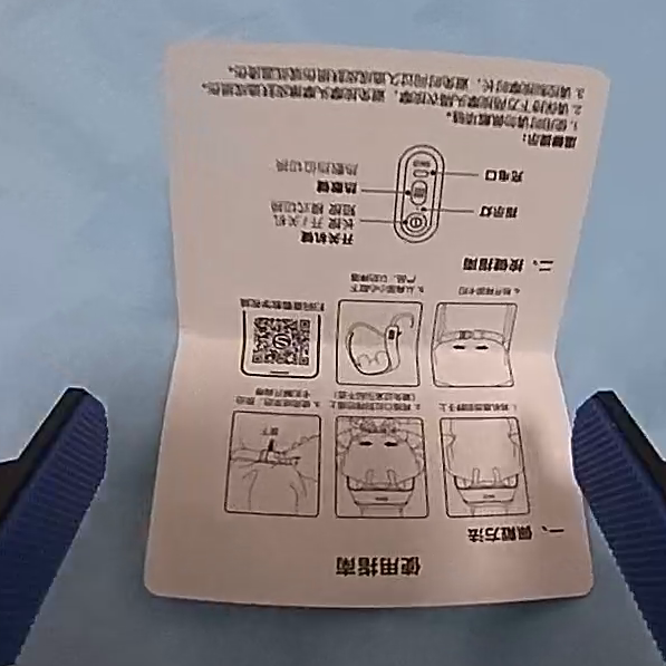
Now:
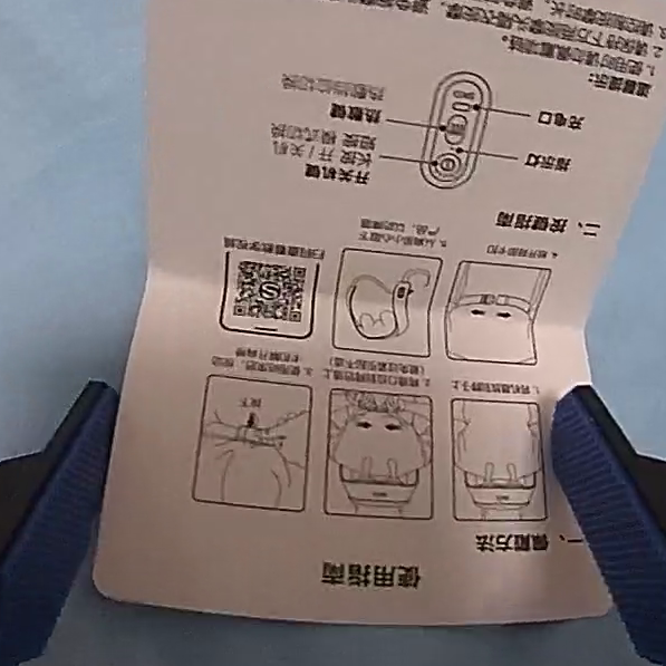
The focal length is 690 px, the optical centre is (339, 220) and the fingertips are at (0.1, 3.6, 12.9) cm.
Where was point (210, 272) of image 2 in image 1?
[230, 329]
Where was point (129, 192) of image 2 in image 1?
[158, 246]
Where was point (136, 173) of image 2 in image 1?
[161, 235]
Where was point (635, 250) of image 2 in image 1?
[587, 283]
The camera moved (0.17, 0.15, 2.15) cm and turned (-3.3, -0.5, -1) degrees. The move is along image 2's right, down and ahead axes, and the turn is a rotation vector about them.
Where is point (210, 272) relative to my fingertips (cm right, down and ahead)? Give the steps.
In image 1: (230, 329)
Lens distortion: small
With the camera's turn undone = (230, 329) rotated by (3.3, 0.5, 1) degrees = (235, 287)
Parallax in x = 235 - 210 = 25 px
Pixels from centre = 235 - 339 = -104 px
Depth = (focal length * move right - pixels from centre * move ahead) / parallax = (690 * 0.17 - (-104) * 2.15) / 25 = (117.3 - (-223.6)) / 25 = 340.9 / 25 = 13.6 cm
Right of the camera = (x - centre x) * depth / focal length = (210 - 339) * 13.6 / 690 = -2.5 cm
Down from the camera = (y - centre y) * depth / focal length = (272 - 220) * 13.6 / 690 = 1.0 cm
From the fingertips = (right, down, depth) - fingertips = (-2.5, 1.0, 13.6) - (0.1, 3.6, 12.9) = (-2.6, -2.6, 0.7) cm
Between the fingers? no
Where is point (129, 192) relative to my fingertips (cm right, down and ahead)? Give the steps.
In image 1: (158, 246)
Lens distortion: small
With the camera's turn undone = (158, 246) rotated by (3.3, 0.5, 1) degrees = (164, 203)
Parallax in x = 164 - 129 = 35 px
Pixels from centre = 164 - 339 = -175 px
Depth = (focal length * move right - pixels from centre * move ahead) / parallax = (690 * 0.17 - (-175) * 2.15) / 35 = (117.3 - (-376.25)) / 35 = 493.55 / 35 = 14.1 cm
Right of the camera = (x - centre x) * depth / focal length = (129 - 339) * 14.1 / 690 = -4.3 cm
Down from the camera = (y - centre y) * depth / focal length = (192 - 220) * 14.1 / 690 = -0.6 cm
From the fingertips = (right, down, depth) - fingertips = (-4.3, -0.6, 14.1) - (0.1, 3.6, 12.9) = (-4.4, -4.2, 1.2) cm
Between the fingers? no
